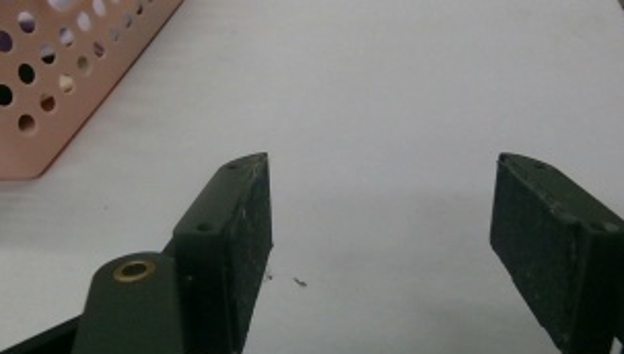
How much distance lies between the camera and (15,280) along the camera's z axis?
0.563 feet

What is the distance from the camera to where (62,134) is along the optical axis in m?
0.220

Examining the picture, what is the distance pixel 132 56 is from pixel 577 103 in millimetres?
232

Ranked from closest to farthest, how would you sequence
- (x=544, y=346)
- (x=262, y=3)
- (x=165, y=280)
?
(x=165, y=280) < (x=544, y=346) < (x=262, y=3)

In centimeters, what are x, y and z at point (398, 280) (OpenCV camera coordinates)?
(2.6, 3.1, 13.3)

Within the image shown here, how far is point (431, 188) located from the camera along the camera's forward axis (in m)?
0.154

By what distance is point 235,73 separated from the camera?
0.776ft

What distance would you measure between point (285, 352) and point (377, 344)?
1.03 inches

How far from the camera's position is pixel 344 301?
0.133 metres

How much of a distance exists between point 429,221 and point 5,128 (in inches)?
6.91

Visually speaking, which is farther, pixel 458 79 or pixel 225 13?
pixel 225 13

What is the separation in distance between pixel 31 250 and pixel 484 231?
167 millimetres

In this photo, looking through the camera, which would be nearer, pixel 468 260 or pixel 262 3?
pixel 468 260

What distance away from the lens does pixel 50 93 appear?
0.212 m

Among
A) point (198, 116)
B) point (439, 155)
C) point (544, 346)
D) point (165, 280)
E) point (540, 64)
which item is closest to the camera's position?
point (165, 280)

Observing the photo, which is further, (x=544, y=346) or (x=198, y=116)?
(x=198, y=116)

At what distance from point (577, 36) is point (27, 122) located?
250mm

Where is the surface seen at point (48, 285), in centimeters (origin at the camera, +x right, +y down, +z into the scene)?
(-9.3, 3.8, 16.7)

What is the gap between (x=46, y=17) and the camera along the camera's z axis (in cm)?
20.4

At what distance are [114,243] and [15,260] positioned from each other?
0.040 m

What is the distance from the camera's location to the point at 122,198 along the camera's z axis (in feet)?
0.619

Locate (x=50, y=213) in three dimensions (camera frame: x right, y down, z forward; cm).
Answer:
(-10.7, 1.5, 19.3)

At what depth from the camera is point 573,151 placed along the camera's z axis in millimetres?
149
